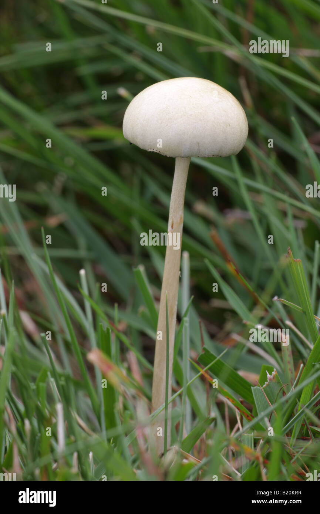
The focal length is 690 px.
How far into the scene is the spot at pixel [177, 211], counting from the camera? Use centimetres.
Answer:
17.1 cm.
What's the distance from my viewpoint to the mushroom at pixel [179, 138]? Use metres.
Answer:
0.154 m.
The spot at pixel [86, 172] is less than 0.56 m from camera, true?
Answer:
Yes.
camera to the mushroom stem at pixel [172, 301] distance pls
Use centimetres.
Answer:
17.5 cm.
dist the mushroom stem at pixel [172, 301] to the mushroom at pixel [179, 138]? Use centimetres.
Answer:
4.3 cm.
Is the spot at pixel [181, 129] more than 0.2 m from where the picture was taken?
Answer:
No.
